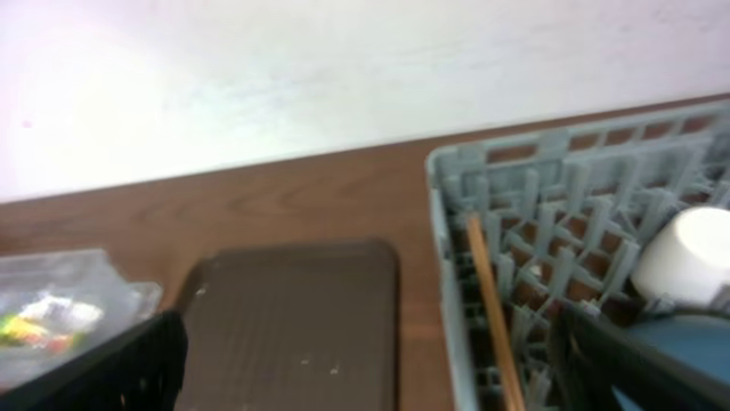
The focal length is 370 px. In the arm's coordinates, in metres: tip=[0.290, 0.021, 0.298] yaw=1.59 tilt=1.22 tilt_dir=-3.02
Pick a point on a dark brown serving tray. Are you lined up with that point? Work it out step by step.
Dark brown serving tray: at (288, 307)
Going straight down, the gripper lands: below the picture
Error right in the picture ~ -0.176 m
Error up in the picture ~ 0.193 m
Picture right, in the arm's axes = (cos(yaw), sin(yaw)) = (cos(1.59), sin(1.59)) = (-0.019, 1.000)
Picture up, in the arm's axes = (-sin(yaw), cos(yaw)) = (-1.000, -0.019)
Move = error right * picture right + error up * picture up = -0.176 * (-0.019, 1.000) + 0.193 * (-1.000, -0.019) = (-0.190, -0.180) m
Target = tip + move = (0.290, 0.021) + (-0.190, -0.180) = (0.100, -0.159) m
Length of the move = sqrt((-0.190)**2 + (-0.180)**2) = 0.262 m
Lined up (within 0.02 m)? 0.262 >= 0.02, so no
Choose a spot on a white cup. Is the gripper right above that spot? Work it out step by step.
White cup: at (680, 274)
Going straight down, the gripper lands: below the picture
Error right in the picture ~ 0.216 m
Error up in the picture ~ 0.137 m
Picture right, in the arm's axes = (cos(yaw), sin(yaw)) = (cos(1.59), sin(1.59)) = (-0.019, 1.000)
Picture up, in the arm's axes = (-sin(yaw), cos(yaw)) = (-1.000, -0.019)
Move = error right * picture right + error up * picture up = 0.216 * (-0.019, 1.000) + 0.137 * (-1.000, -0.019) = (-0.141, 0.213) m
Target = tip + move = (0.290, 0.021) + (-0.141, 0.213) = (0.149, 0.234) m
Length of the move = sqrt((-0.141)**2 + 0.213**2) = 0.255 m
Lined up (within 0.02 m)? 0.255 >= 0.02, so no
